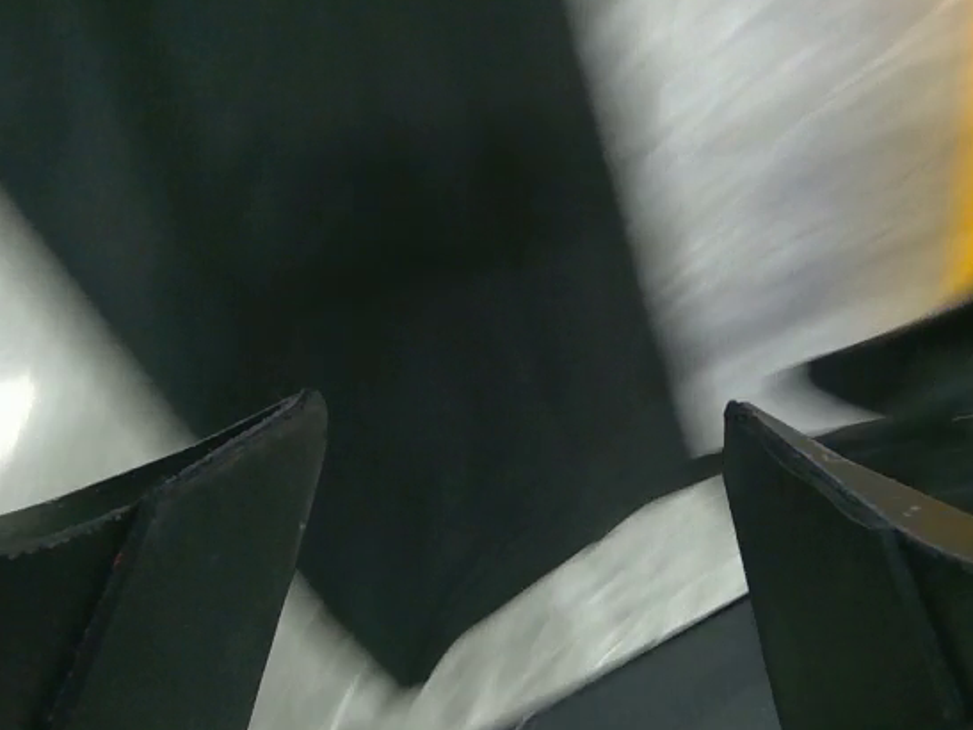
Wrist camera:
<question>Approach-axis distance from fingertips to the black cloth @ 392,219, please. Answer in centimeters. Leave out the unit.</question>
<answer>10.1</answer>
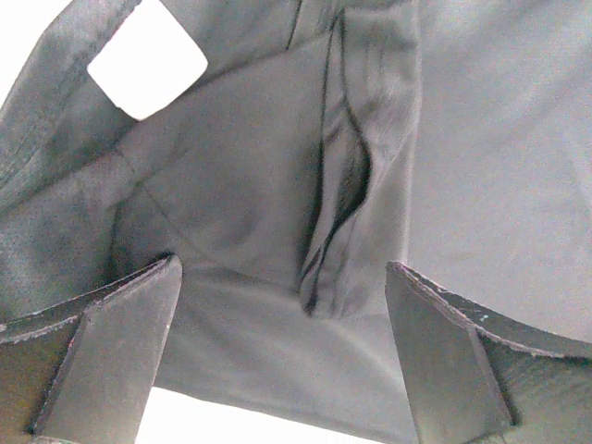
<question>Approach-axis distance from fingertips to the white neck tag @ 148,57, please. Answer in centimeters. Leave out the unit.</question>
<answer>3.5</answer>
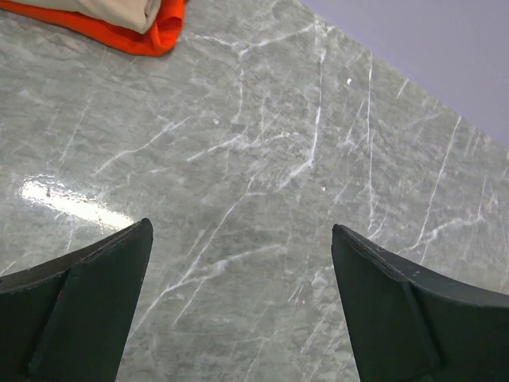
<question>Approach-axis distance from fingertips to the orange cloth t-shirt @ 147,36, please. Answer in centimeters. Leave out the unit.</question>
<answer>28.4</answer>
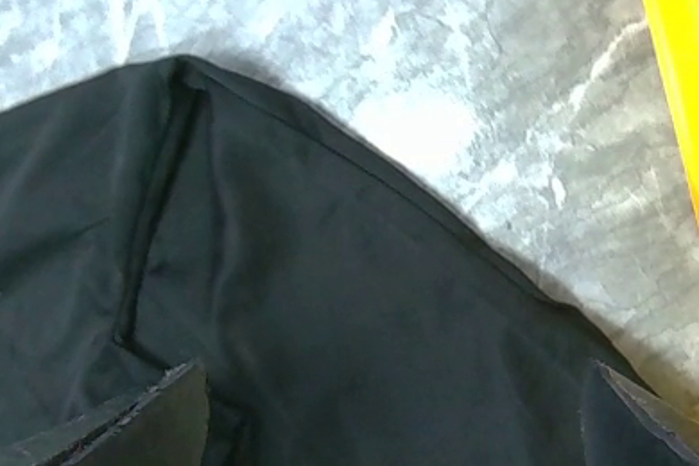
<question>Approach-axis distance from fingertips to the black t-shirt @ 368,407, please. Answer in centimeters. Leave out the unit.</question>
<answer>6.8</answer>
